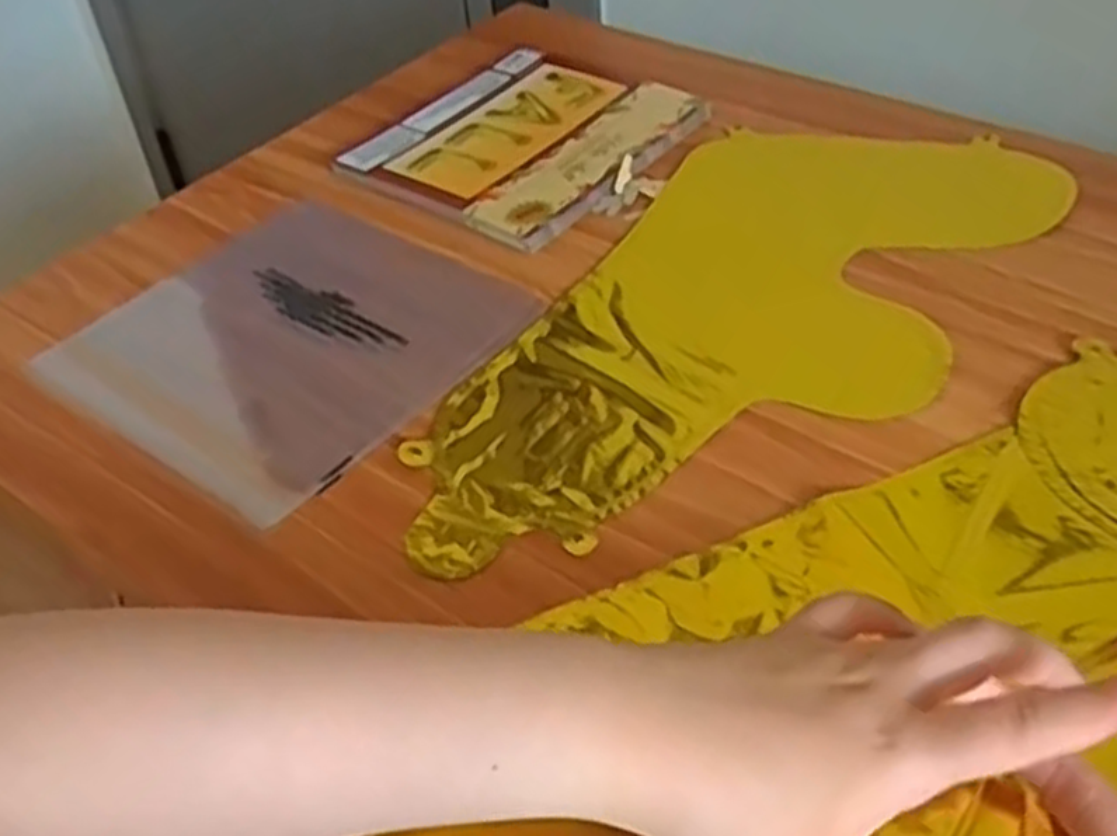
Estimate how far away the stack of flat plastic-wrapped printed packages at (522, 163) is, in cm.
68.2
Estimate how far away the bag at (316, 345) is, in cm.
56.1
